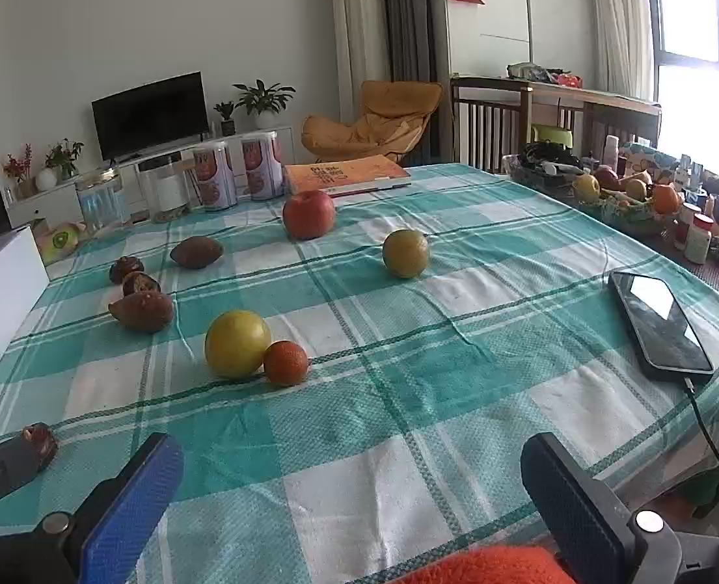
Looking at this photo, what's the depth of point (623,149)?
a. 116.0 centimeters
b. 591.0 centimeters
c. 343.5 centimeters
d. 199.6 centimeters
a
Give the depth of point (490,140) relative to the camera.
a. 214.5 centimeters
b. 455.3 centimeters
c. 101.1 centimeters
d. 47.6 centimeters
a
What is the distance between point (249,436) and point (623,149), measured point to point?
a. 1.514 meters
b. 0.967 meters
a
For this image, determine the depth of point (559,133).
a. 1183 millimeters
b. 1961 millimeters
b
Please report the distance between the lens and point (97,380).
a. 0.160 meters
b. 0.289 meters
b
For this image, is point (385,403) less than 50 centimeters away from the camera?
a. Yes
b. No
a
